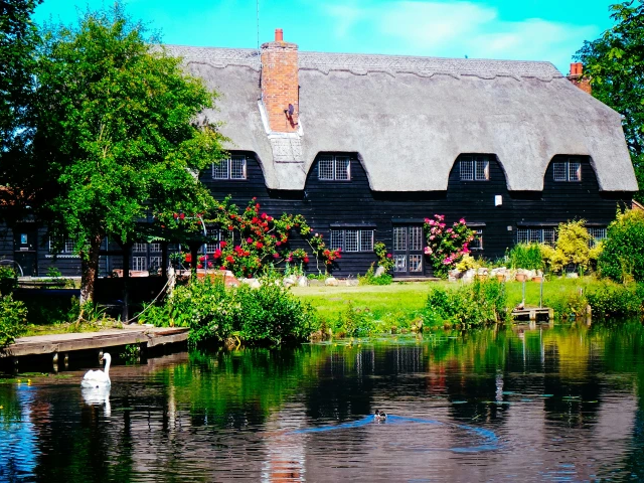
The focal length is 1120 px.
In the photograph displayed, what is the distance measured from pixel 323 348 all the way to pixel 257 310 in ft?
7.26

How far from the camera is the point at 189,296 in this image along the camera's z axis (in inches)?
1275

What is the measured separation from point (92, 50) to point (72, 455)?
15807 mm

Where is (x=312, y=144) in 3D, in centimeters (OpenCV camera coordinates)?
(-40, -410, 4747)

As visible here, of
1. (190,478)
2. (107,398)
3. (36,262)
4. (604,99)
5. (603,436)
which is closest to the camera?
(190,478)

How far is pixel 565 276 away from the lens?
47.3m

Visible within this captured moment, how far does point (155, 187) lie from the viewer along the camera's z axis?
103ft

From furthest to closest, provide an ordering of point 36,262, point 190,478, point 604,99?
point 604,99 → point 36,262 → point 190,478

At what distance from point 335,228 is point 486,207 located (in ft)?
23.7

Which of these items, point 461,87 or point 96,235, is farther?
point 461,87

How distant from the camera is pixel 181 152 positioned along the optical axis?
32.1 m

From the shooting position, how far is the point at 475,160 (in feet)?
167

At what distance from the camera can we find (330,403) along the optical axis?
22662 millimetres

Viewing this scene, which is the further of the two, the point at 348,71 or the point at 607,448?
the point at 348,71

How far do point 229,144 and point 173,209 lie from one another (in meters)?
13.8

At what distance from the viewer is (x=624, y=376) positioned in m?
26.3

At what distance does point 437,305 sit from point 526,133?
1552cm

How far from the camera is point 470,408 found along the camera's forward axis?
2204 cm

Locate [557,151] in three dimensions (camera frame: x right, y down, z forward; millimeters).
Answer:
(10758, -4107, 51404)

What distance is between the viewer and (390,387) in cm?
2468

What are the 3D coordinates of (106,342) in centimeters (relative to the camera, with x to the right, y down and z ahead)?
(-562, 263, 2915)

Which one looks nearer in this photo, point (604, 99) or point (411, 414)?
point (411, 414)

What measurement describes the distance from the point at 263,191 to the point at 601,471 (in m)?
31.6
